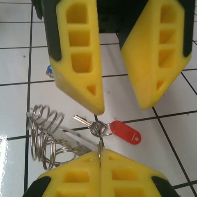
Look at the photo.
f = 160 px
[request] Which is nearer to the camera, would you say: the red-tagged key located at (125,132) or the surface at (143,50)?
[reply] Should be the surface at (143,50).
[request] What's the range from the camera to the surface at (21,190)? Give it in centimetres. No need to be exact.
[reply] It's about 18 centimetres away.
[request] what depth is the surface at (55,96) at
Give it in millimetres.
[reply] 266 millimetres, roughly.
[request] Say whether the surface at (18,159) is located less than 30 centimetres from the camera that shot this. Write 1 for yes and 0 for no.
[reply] 1
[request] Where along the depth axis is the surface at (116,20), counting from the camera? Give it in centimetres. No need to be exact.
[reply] About 13 centimetres.
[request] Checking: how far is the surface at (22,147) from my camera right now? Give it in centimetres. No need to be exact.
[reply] Around 21 centimetres.
